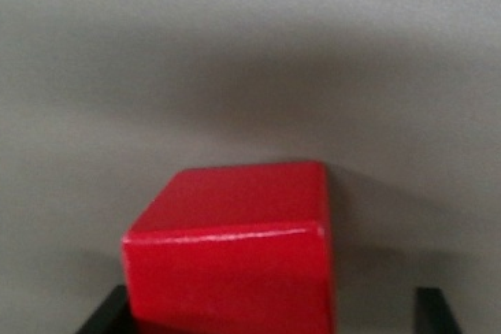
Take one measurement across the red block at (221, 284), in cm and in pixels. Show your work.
True size: about 4.9 cm
Edge pixels: (129, 290), (331, 279)
Size in pixels = sqrt((331 - 129)^2 + (290 - 279)^2) = 202 px
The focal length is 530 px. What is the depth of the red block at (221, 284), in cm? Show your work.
Distance = focal length * true size / size in pixels = 530 * 4.9 / 202 = 12.9 cm
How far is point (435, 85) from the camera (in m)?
0.163
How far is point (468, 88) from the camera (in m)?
0.163
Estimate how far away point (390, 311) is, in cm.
18.0
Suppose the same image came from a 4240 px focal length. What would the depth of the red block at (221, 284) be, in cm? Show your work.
Distance = focal length * true size / size in pixels = 4240 * 4.9 / 202 = 102.9 cm
